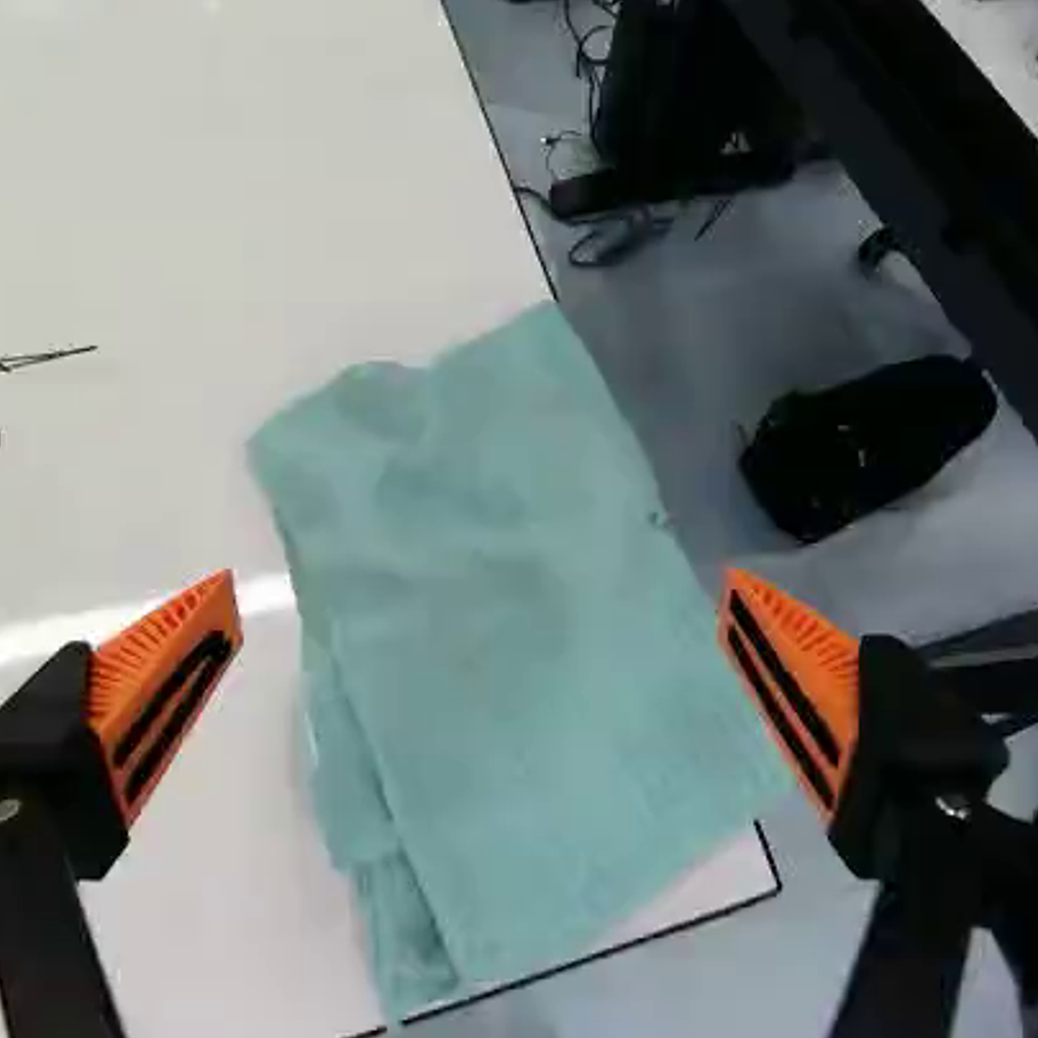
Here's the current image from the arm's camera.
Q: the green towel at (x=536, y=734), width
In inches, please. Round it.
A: 6 inches
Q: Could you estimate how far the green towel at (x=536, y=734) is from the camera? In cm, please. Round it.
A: 23 centimeters
